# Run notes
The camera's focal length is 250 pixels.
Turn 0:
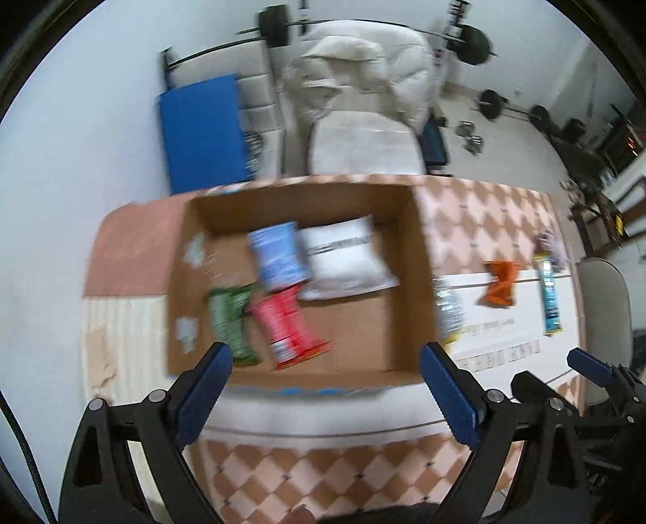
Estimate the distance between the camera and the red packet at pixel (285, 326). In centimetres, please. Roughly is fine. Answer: About 32 cm
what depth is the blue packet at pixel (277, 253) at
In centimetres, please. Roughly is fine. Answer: About 35 cm
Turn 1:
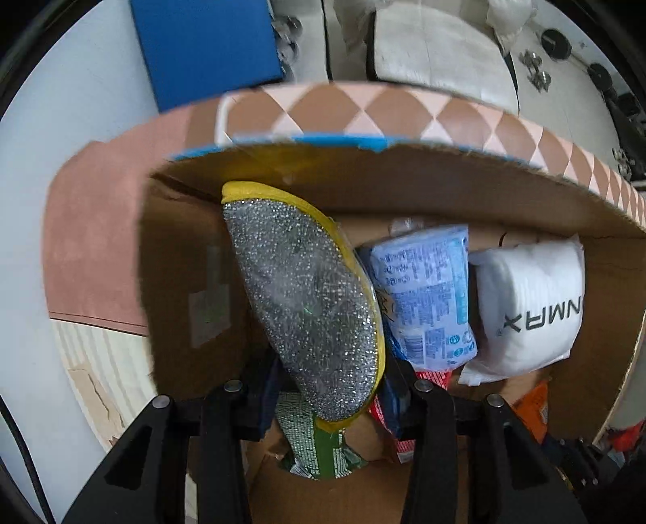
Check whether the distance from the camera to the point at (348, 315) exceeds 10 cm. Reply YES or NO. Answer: NO
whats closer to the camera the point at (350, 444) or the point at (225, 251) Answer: The point at (225, 251)
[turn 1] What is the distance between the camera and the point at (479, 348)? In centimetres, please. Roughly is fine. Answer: About 15 cm
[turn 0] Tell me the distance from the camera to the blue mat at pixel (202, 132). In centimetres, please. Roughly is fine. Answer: About 66 cm
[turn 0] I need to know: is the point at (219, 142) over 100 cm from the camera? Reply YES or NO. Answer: NO
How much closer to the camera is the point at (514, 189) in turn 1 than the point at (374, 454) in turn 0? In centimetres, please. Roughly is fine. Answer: 22 cm
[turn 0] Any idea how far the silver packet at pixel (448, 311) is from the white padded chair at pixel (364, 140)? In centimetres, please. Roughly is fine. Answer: About 76 cm
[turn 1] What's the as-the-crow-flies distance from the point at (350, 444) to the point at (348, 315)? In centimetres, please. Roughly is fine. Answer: About 18 cm
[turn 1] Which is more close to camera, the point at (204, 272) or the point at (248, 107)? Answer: The point at (204, 272)
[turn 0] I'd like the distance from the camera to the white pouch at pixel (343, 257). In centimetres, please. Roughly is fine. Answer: About 33 cm
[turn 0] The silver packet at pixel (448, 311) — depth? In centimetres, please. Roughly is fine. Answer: About 34 cm
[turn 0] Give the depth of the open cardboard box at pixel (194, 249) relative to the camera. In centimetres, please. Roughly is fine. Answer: About 34 cm
